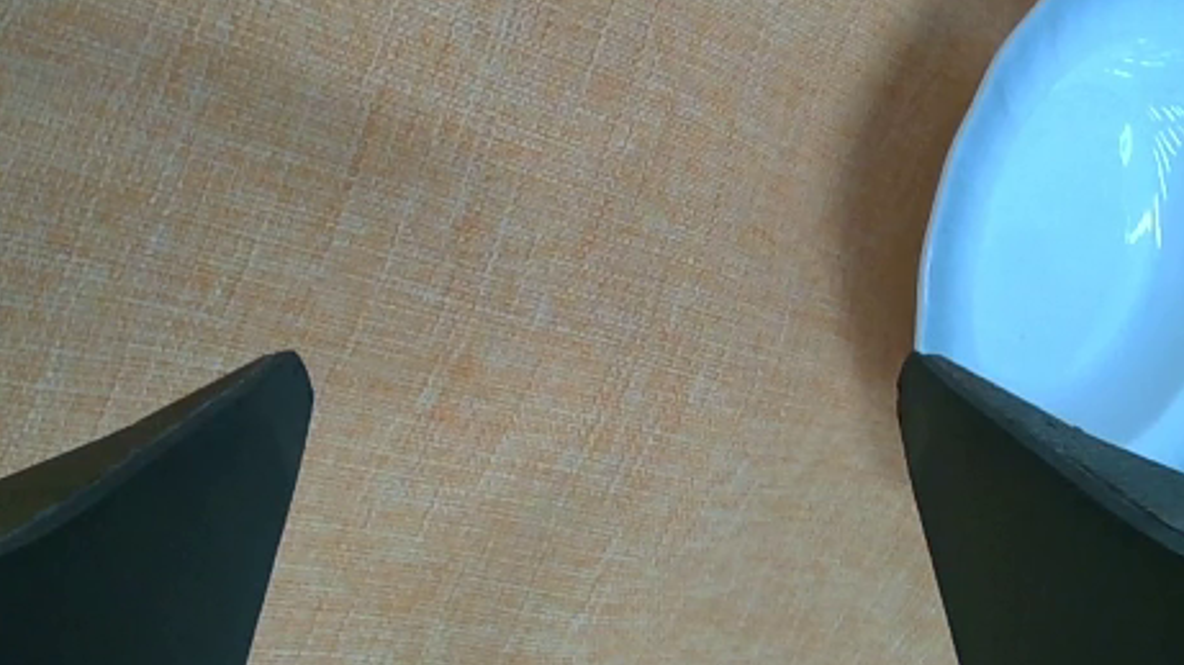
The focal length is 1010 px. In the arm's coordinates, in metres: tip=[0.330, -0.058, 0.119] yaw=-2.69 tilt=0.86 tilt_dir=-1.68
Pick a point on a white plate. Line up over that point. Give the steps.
White plate: at (1126, 204)
Spot straight below the gripper: (376, 265)
Gap right in the picture: about 0.273 m
Gap up in the picture: about -0.003 m
Picture right, in the arm's axes = (cos(yaw), sin(yaw)) = (cos(-2.69), sin(-2.69)) = (-0.900, -0.436)
Picture up, in the arm's axes = (-sin(yaw), cos(yaw)) = (0.436, -0.900)
Move = gap right * picture right + gap up * picture up = 0.273 * (-0.900, -0.436) + (-0.003) * (0.436, -0.900) = (-0.247, -0.116) m
Goal = tip + move = (0.330, -0.058) + (-0.247, -0.116) = (0.083, -0.174) m
Length of the move = sqrt((-0.247)^2 + (-0.116)^2) = 0.273 m
Lined up to begin with (within 0.02 m)? 0.273 >= 0.02, so no
